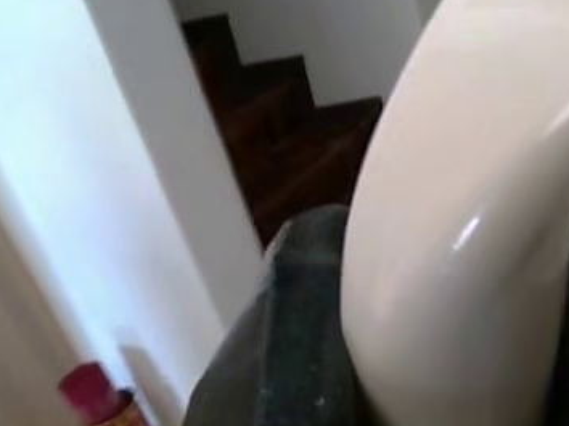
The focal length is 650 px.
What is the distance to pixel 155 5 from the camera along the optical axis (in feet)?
3.16

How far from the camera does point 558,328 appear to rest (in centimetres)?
5.7

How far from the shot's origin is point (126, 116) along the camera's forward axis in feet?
3.11

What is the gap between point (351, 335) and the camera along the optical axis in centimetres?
6.0

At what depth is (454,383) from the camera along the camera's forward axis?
0.180ft

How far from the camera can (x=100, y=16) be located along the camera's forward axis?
0.91 metres

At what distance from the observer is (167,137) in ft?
3.18

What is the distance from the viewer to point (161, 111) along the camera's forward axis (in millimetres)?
963

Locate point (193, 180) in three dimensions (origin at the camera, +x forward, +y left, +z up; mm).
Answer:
(1003, 135, 47)

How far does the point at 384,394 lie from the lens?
0.192 feet

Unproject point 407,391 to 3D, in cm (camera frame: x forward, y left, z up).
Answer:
(5.7, -1.1, -1.6)
